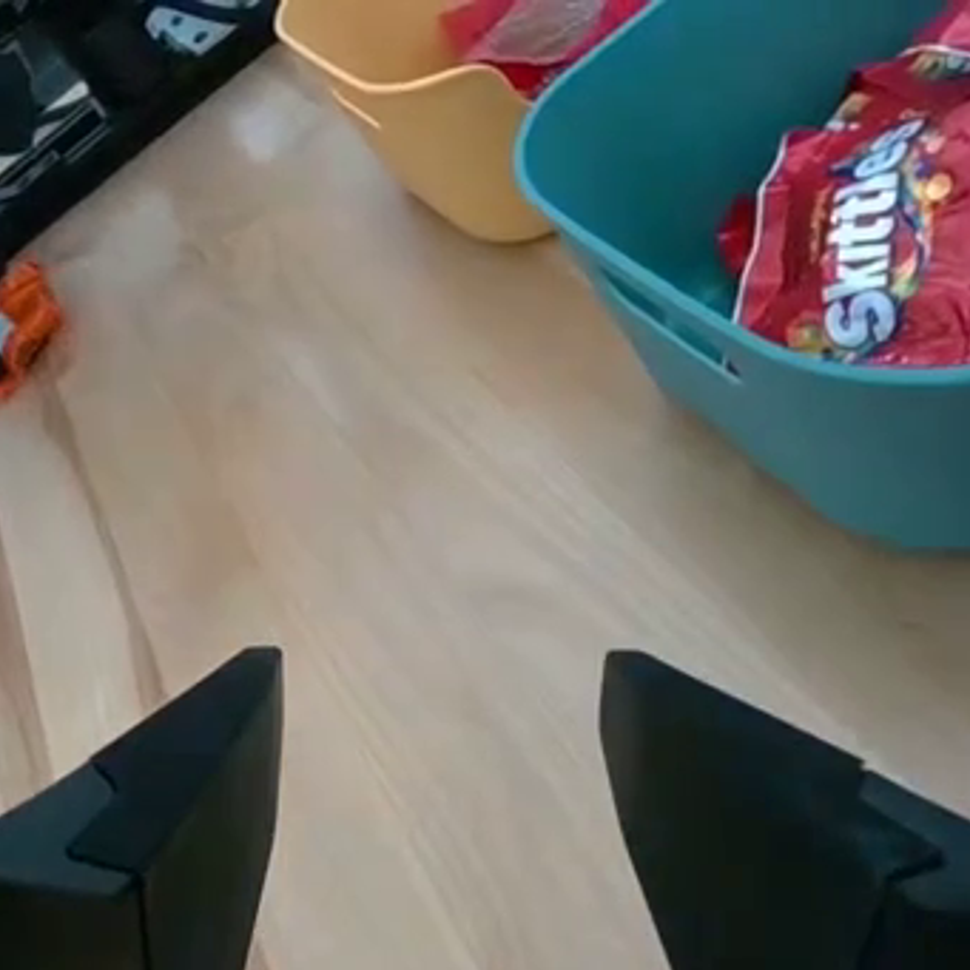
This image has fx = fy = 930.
Which is nearer the fingertip pads, the red candy located at (897, 268) or the teal bin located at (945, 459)?
Answer:
The teal bin.
